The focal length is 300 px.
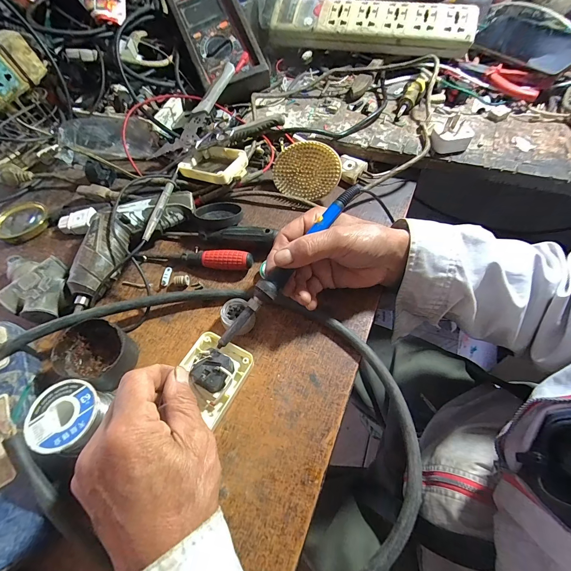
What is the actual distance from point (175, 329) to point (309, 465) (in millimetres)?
184

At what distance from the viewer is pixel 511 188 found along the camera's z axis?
15.71 inches

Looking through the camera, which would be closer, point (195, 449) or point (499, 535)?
point (195, 449)

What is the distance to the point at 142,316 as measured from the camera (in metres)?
0.32

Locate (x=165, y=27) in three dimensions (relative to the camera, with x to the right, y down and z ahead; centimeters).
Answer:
(-21.3, -45.7, 52.4)

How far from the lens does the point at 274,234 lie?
34.9 centimetres

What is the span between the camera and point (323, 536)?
0.45 meters

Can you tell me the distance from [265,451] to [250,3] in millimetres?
761

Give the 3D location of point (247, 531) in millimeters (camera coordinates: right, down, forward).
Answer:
(-29, 187, 225)

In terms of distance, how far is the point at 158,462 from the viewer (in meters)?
0.17

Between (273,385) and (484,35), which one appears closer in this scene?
(273,385)

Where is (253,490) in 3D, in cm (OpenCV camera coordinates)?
(-2.6, 16.6, 23.9)

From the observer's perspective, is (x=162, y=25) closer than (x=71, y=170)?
No

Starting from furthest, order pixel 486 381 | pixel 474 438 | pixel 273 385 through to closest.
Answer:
pixel 486 381 > pixel 474 438 > pixel 273 385

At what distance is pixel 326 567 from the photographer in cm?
43.6

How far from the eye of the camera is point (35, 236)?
390 mm

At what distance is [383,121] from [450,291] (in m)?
0.30

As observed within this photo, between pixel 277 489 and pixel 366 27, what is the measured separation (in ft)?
2.19

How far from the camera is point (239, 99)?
0.50 m

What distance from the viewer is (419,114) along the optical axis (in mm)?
467

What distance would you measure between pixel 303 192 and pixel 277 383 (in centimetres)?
25.7

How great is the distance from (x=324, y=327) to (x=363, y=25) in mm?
528

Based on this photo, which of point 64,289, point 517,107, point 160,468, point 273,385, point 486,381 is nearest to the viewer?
point 160,468
